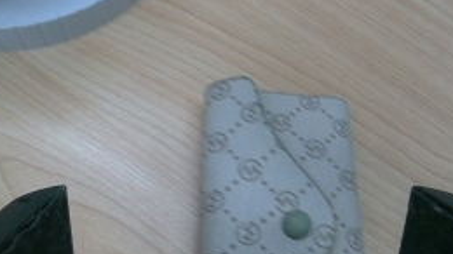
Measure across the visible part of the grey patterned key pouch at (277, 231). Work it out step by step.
Real size ≈ 6.0 cm
Edges: (201, 231), (359, 231)
Size in pixels = 359 − 201 = 158 px
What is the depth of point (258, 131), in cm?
14.8
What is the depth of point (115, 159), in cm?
16.8
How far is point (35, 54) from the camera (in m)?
0.18
